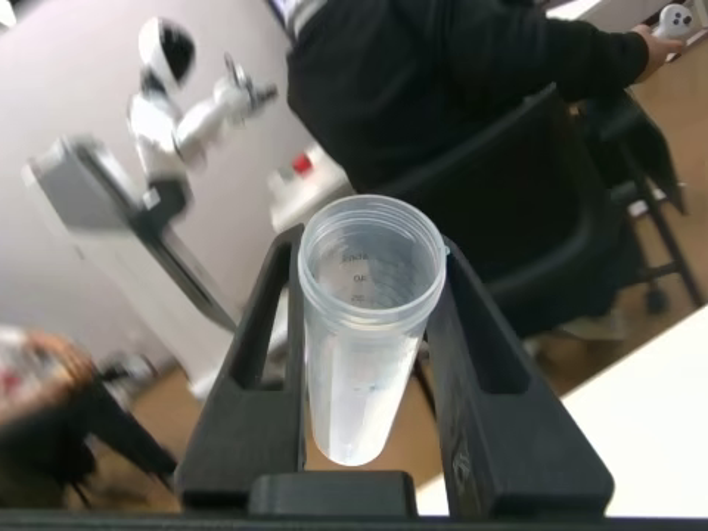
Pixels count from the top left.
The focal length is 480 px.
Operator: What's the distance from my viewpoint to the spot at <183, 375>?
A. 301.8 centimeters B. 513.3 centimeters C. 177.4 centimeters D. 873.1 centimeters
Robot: A.
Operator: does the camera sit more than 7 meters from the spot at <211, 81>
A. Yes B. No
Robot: B.
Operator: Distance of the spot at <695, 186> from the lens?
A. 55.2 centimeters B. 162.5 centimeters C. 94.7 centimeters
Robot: B.
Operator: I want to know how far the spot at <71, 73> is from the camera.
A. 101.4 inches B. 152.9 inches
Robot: A.
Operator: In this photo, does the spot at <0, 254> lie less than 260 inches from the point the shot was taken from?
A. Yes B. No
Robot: A.
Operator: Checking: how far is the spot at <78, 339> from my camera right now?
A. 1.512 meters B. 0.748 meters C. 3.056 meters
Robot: C.
